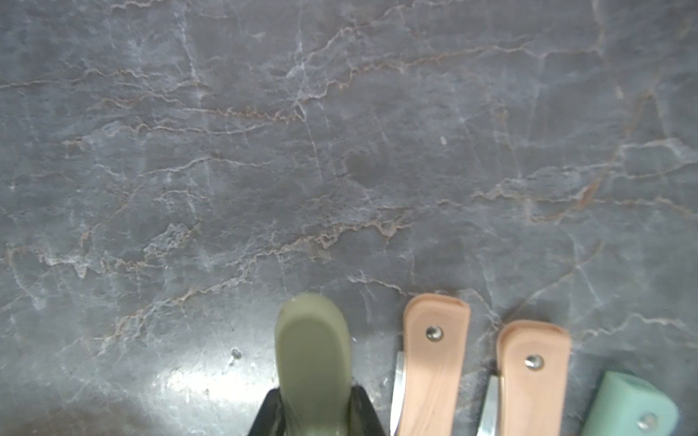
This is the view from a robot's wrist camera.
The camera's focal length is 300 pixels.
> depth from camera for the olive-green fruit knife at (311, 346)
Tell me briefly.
Looking through the camera, the olive-green fruit knife at (311, 346) is about 3.4in away.
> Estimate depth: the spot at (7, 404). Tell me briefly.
From the viewpoint of this photo, the spot at (7, 404) is 4.8in away.
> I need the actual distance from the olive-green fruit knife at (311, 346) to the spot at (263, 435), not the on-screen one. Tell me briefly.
Going straight from the olive-green fruit knife at (311, 346) to the spot at (263, 435) covers 0.9in.
